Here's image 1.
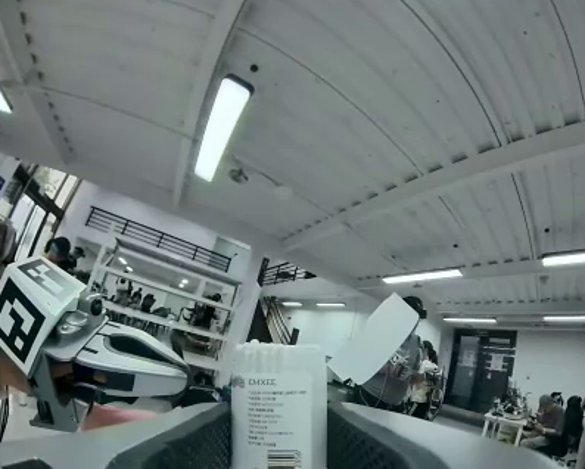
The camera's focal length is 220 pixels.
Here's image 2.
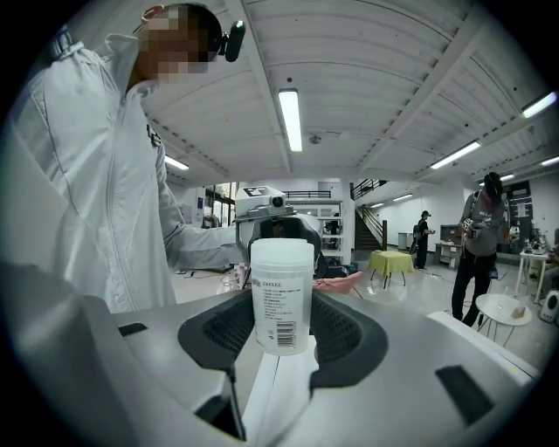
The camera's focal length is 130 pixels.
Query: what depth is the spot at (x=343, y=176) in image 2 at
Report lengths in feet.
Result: 11.5 feet
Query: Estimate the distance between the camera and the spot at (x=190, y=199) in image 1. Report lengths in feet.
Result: 12.1 feet
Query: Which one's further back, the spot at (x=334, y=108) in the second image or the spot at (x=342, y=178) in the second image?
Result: the spot at (x=342, y=178) in the second image
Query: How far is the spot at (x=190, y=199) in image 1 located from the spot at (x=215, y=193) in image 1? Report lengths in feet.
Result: 2.1 feet
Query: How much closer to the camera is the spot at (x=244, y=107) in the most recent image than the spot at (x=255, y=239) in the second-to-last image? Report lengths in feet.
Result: 8.2 feet
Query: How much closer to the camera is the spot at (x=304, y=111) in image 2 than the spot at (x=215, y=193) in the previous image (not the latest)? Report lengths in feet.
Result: 5.6 feet
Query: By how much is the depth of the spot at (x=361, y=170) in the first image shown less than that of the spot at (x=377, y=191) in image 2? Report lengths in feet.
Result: 8.0 feet
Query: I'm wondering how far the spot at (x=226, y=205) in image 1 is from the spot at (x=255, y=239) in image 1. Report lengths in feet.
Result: 2.8 feet
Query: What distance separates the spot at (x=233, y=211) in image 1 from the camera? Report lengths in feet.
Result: 12.4 feet
